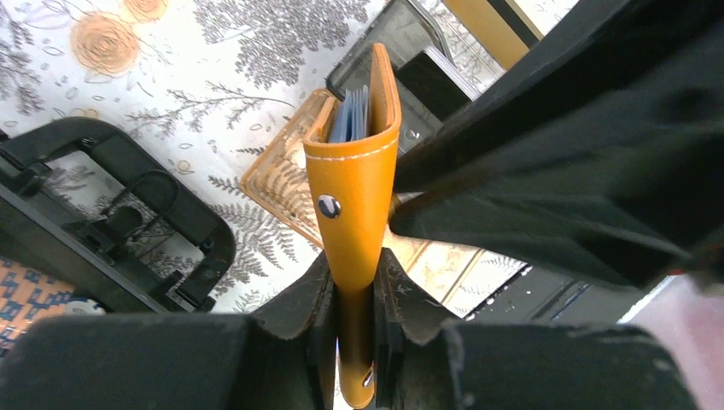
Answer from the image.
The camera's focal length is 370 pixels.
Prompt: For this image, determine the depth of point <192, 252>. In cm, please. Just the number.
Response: 26.8

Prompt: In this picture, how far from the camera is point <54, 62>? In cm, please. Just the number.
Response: 23.8

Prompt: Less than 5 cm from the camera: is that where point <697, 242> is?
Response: no

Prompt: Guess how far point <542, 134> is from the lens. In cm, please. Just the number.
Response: 9.4

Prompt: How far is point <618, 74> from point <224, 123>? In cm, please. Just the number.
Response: 24.7

